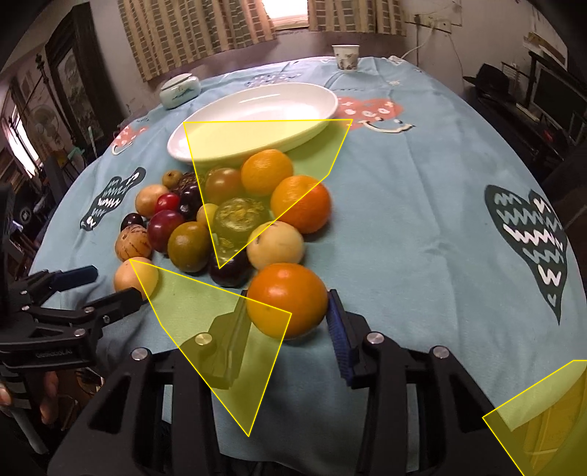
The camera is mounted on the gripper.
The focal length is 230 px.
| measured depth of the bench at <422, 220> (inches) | 6.4 |
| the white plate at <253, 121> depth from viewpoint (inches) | 12.5 |
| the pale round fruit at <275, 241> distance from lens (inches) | 5.6 |
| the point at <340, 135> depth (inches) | 10.3 |
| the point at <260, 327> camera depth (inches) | 3.8 |
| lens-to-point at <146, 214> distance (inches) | 8.4 |
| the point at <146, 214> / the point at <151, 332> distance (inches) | 5.3 |
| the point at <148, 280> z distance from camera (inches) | 6.2 |
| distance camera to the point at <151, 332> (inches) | 5.6 |
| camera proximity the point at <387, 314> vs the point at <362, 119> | point at <387, 314> |
